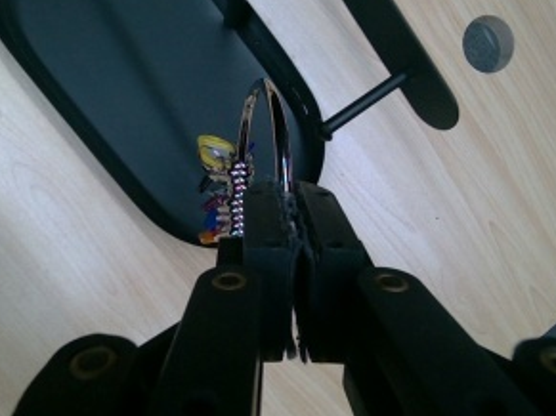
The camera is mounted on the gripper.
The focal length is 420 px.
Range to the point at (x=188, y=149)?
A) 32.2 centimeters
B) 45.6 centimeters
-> A
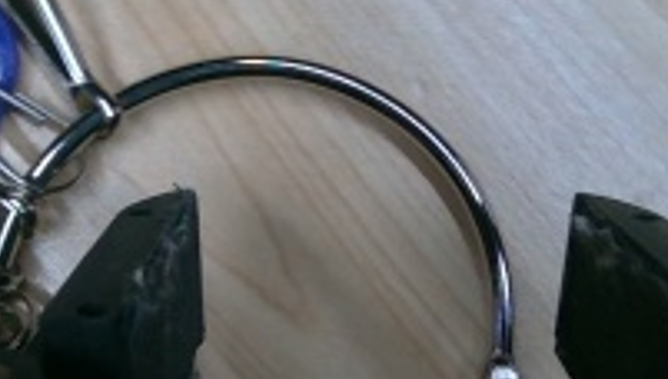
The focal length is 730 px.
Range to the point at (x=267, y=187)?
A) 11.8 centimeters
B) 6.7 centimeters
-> A
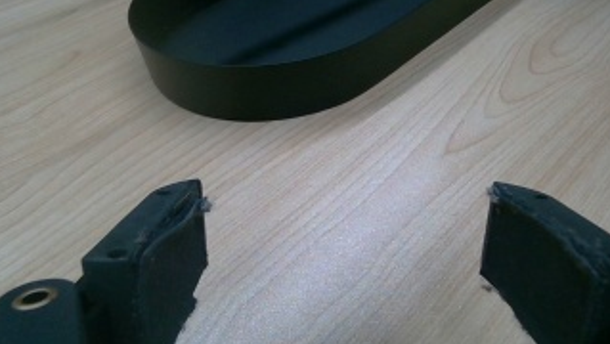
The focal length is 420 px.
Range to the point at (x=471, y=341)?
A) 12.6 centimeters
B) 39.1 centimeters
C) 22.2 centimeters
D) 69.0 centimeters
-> A
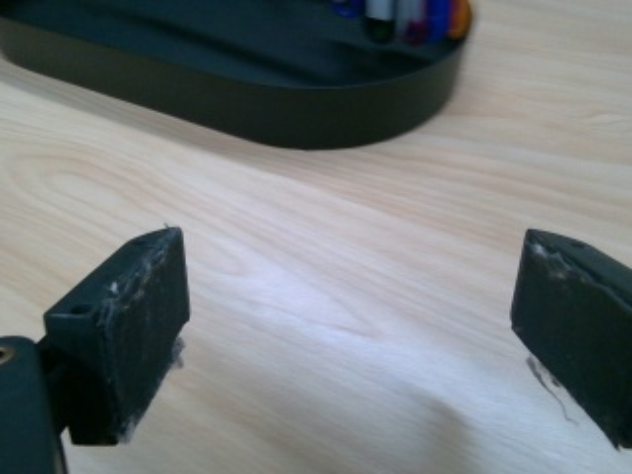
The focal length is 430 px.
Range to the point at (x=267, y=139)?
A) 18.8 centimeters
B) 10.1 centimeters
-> A
